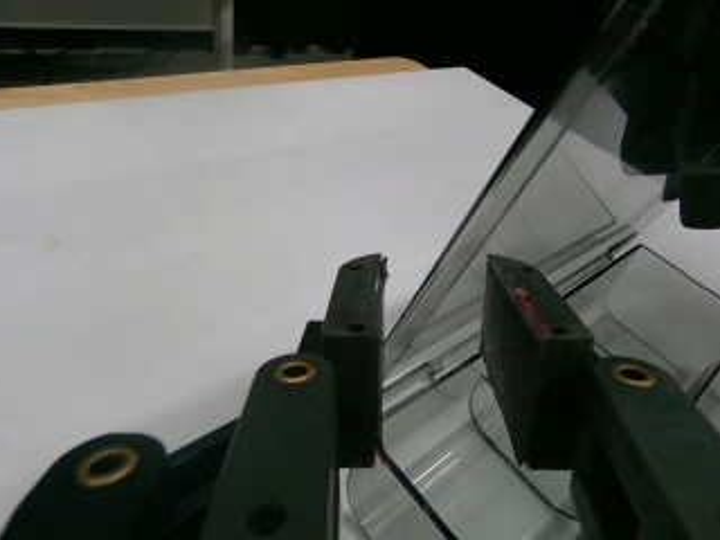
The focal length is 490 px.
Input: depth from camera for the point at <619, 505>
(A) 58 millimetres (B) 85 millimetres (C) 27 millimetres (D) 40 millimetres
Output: A
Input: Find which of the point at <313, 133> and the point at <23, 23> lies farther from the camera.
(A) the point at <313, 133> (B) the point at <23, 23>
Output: B
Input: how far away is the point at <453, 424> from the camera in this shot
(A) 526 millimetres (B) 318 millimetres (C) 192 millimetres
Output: C
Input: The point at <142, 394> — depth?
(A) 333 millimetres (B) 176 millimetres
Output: B
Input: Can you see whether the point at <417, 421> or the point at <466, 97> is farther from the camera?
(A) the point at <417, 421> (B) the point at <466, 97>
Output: B
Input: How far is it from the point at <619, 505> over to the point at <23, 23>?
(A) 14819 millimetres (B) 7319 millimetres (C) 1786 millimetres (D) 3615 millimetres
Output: C
